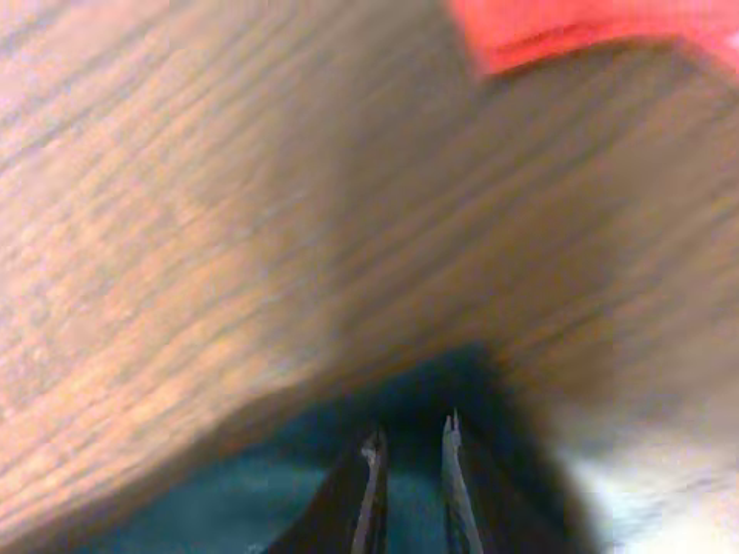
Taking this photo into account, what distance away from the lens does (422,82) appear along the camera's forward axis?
107 mm

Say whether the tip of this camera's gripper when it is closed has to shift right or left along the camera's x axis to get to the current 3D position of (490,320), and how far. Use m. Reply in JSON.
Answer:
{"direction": "right", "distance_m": 0.018}

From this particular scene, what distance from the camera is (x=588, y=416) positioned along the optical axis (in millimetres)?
102

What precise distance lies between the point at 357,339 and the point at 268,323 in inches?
0.89

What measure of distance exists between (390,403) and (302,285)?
34mm

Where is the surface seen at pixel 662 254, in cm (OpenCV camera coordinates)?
(5.9, -0.4, 9.5)

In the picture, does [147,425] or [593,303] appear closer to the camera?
[593,303]

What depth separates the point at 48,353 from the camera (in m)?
0.14

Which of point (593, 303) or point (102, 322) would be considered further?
point (102, 322)

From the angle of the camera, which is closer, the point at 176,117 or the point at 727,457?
the point at 727,457

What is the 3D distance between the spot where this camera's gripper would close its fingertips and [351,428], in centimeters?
2.6

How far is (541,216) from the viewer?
0.334ft

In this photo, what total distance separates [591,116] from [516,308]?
4.2 centimetres

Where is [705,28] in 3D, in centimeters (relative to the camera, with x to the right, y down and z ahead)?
(6.2, -4.6, 8.6)

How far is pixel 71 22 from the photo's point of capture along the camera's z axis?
0.436 feet

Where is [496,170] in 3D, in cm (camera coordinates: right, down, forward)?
(2.7, -2.3, 10.4)

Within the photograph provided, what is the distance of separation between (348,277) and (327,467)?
4.6cm

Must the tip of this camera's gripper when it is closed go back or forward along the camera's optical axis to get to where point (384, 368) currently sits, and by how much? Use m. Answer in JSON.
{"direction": "forward", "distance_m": 0.020}

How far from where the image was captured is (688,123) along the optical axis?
92 mm

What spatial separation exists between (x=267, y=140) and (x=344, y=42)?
0.03m

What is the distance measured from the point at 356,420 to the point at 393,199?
52mm

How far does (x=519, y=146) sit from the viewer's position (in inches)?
4.02

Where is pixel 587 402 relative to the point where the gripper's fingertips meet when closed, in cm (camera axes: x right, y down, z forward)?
(3.8, -0.8, 0.7)

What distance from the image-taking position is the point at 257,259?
122 millimetres

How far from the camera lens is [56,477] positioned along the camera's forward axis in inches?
5.73
